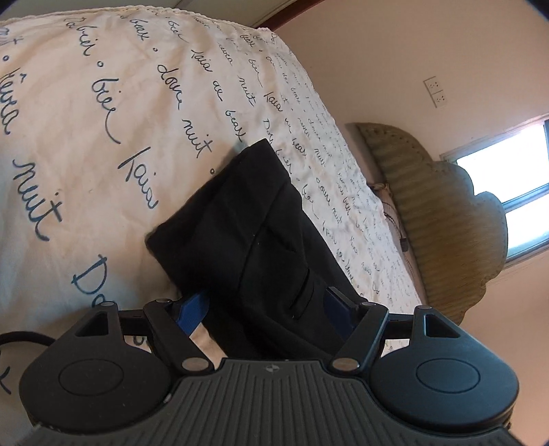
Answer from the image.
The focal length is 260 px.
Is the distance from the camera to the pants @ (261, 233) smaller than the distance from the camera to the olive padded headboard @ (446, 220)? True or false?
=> True.
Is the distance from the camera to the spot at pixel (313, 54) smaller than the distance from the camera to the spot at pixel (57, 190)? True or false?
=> False.
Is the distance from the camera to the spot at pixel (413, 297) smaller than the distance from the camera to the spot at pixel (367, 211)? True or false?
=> False.
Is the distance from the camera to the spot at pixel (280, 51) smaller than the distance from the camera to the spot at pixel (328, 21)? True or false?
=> True.
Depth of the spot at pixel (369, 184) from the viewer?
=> 55.9 in.
